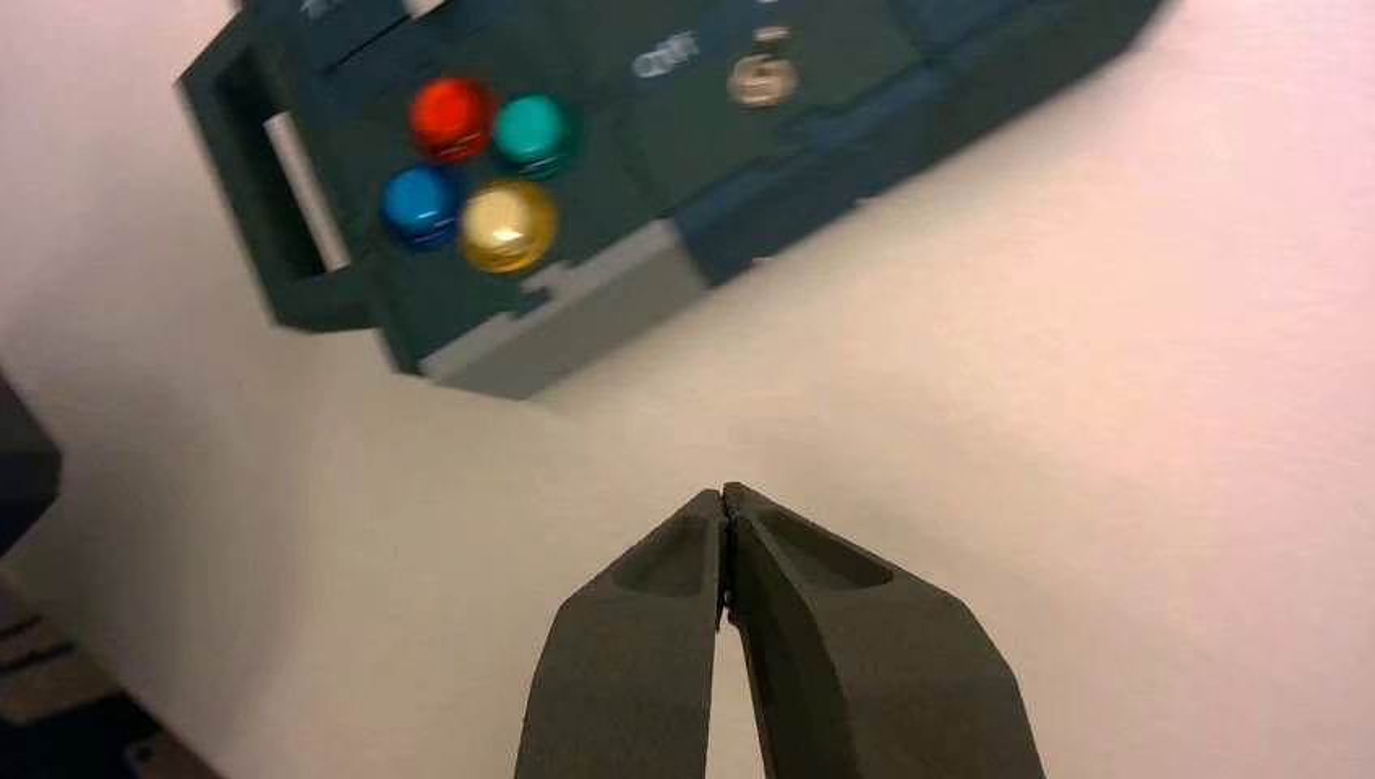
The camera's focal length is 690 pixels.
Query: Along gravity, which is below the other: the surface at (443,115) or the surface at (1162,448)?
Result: The one that's lower is the surface at (1162,448).
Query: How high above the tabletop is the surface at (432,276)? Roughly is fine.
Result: Measured up from the tabletop, the surface at (432,276) is at 8 cm.
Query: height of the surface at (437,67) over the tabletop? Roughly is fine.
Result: The surface at (437,67) is 8 cm above the tabletop.
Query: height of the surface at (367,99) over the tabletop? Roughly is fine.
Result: The surface at (367,99) is 8 cm above the tabletop.
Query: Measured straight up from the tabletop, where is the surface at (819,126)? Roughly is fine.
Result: Measured up from the tabletop, the surface at (819,126) is at 8 cm.
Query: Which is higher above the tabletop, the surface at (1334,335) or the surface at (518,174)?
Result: The one that's higher is the surface at (518,174).
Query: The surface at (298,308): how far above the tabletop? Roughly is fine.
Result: Relative to the tabletop, the height of the surface at (298,308) is 8 cm.
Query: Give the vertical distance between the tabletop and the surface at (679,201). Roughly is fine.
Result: The surface at (679,201) is 8 cm above the tabletop.
